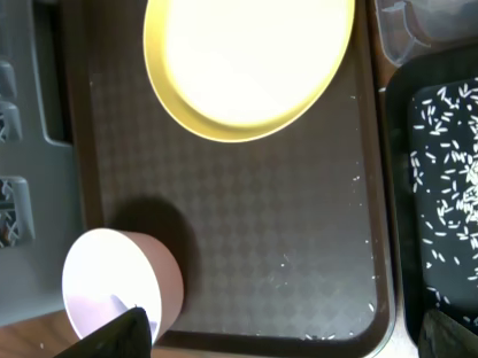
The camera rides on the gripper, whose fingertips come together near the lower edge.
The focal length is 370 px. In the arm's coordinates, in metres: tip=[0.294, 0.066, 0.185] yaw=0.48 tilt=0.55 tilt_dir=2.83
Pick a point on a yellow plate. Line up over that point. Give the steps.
Yellow plate: at (244, 55)
Going straight down, the gripper lands at: (385, 243)
Error right in the picture ~ -0.114 m
Error up in the picture ~ 0.147 m
Picture right, in the arm's axes = (cos(yaw), sin(yaw)) = (cos(0.48), sin(0.48)) = (0.887, 0.462)
Picture up, in the arm's axes = (-sin(yaw), cos(yaw)) = (-0.462, 0.887)
Move = error right * picture right + error up * picture up = -0.114 * (0.887, 0.462) + 0.147 * (-0.462, 0.887) = (-0.169, 0.078) m
Goal = tip + move = (0.294, 0.066) + (-0.169, 0.078) = (0.125, 0.144) m
Distance to move = sqrt((-0.169)**2 + 0.078**2) = 0.186 m
Lined up before the move (within 0.02 m)? 0.186 >= 0.02, so no
